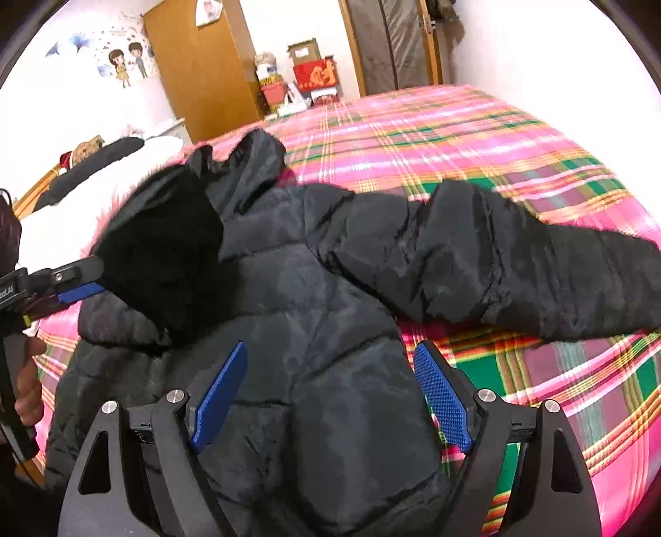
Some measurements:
How far away does point x=292, y=205 sit from the point where this was shot?
roughly 299 millimeters
Point x=179, y=148 or point x=397, y=470: which one is nearer the camera?
point x=397, y=470
Camera-to-point x=315, y=209 range?
roughly 287 millimeters
From where the camera is, is point x=441, y=249 the more distant one compared to point x=397, y=429? (yes/no)
yes
